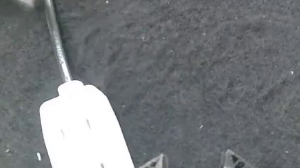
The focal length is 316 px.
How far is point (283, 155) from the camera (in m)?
0.149
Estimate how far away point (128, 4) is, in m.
0.169
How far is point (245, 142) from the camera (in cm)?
15.1
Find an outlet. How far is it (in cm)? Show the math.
Position in the image: (84, 145)
Edges: (48, 153), (120, 129)
Span in pixels = √((120 - 48)² + (153 - 129)²) = 76 px
Actual span ≈ 3.2 cm
Depth = focal length × actual span / span in pixels = 316 × 3.2 / 76 = 13.3 cm
